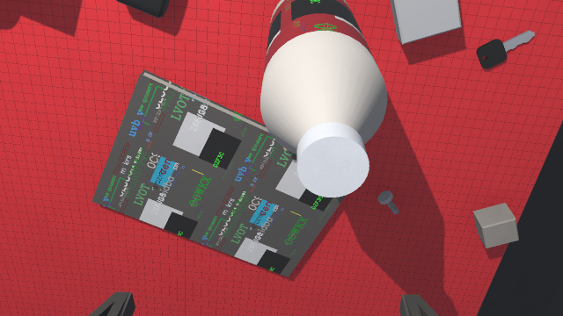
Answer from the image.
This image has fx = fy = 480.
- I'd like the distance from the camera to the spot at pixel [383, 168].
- around 45.2 cm
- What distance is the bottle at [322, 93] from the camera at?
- around 22.0 cm
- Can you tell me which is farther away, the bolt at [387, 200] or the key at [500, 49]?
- the bolt
